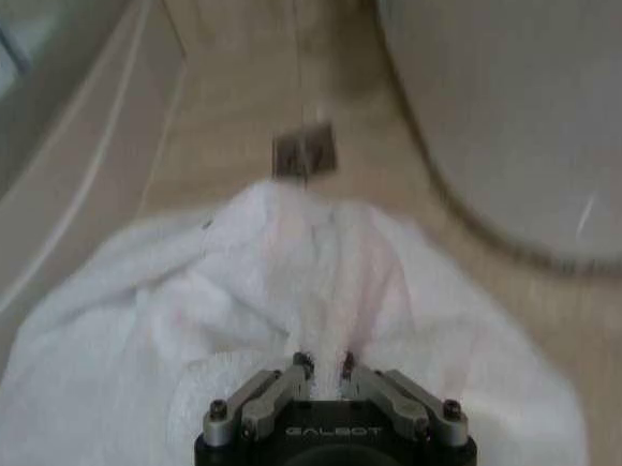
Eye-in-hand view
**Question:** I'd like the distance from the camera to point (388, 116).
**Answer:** approx. 55.3 centimetres

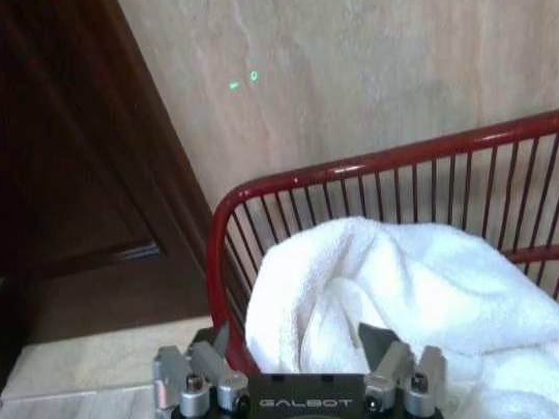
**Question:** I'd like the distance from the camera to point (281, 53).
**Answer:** approx. 31.9 centimetres

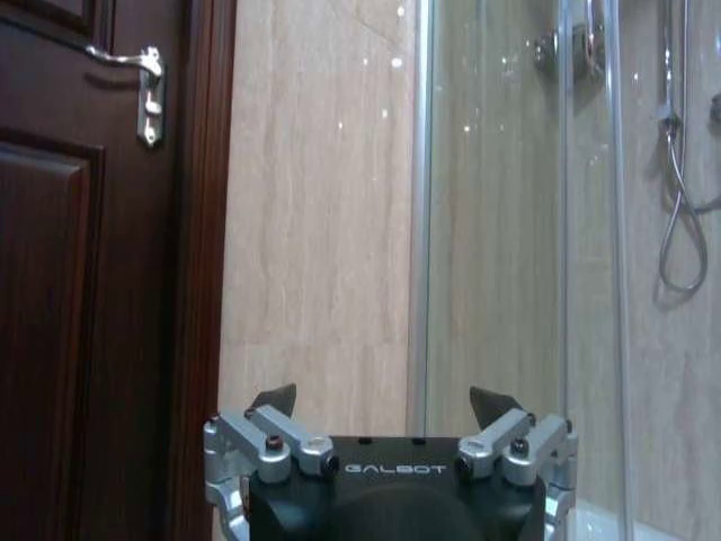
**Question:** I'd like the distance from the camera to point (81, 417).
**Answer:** approx. 62.0 centimetres

